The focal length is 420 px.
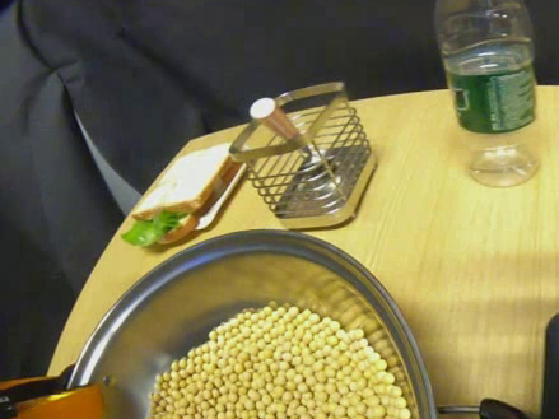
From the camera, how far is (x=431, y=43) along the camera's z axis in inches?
18.73

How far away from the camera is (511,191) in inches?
11.58

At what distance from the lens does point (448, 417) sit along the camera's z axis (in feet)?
0.59

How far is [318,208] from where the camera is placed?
1.146 ft

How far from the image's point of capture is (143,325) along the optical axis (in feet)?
0.87
